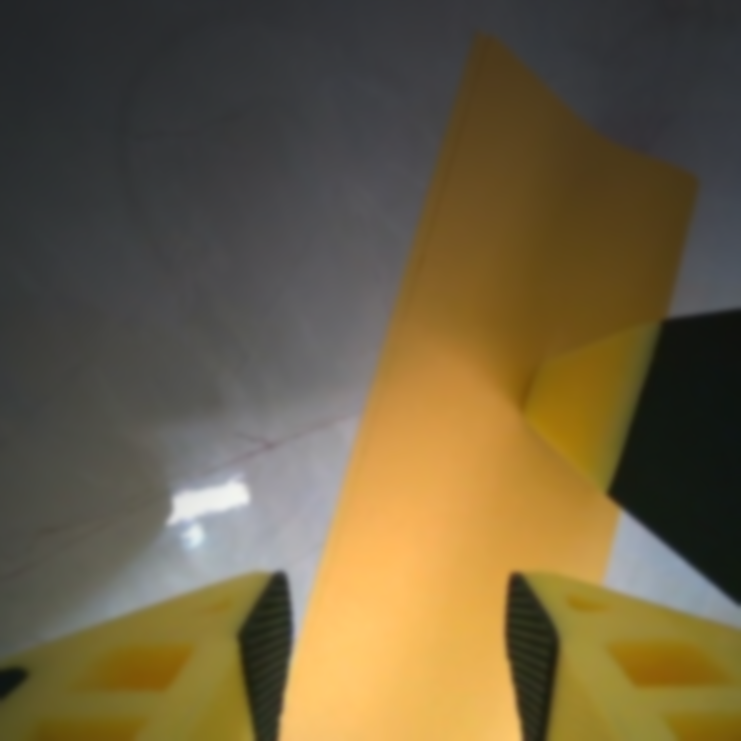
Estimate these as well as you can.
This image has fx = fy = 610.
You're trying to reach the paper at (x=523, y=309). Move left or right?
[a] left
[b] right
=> [b] right
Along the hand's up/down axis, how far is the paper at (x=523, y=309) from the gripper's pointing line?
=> Up 20 mm.
